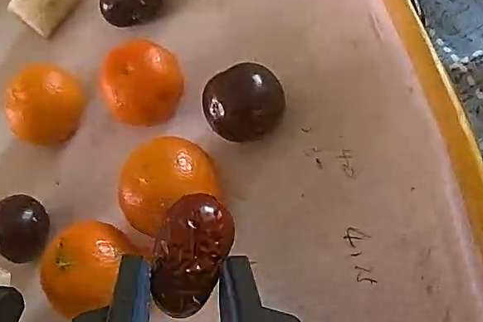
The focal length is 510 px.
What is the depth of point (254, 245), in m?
0.171
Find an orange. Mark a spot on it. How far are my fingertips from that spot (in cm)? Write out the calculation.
Where the fingertips would meet: pixel (180, 279), depth ≈ 12.9 cm
Orange: pixel (164, 169), depth ≈ 16.8 cm
Ahead = object depth - fingertip depth = 16.8 - 12.9 = 3.9 cm
Right of the fingertips ≈ -0.5 cm
Down from the fingertips ≈ -2.6 cm
Total distance = sqrt(ahead^2 + right^2 + down^2) = sqrt(3.9^2 + (-0.5)^2 + (-2.6)^2) = 4.7 cm
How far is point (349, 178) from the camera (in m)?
0.165
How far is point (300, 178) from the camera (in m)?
0.173
